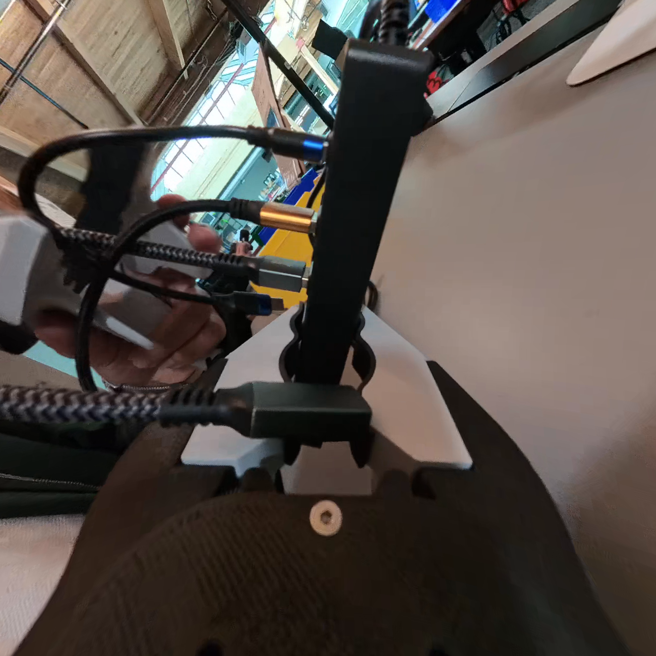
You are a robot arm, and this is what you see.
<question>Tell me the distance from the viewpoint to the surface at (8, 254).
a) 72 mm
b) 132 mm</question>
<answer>a</answer>
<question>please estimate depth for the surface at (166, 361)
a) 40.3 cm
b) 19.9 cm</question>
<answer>b</answer>
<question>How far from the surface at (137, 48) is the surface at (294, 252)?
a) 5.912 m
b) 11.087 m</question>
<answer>a</answer>
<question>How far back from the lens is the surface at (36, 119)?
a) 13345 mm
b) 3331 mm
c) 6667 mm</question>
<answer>b</answer>
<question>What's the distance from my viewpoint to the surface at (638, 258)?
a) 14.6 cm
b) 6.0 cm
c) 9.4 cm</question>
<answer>a</answer>
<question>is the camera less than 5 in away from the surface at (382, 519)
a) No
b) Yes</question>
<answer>b</answer>
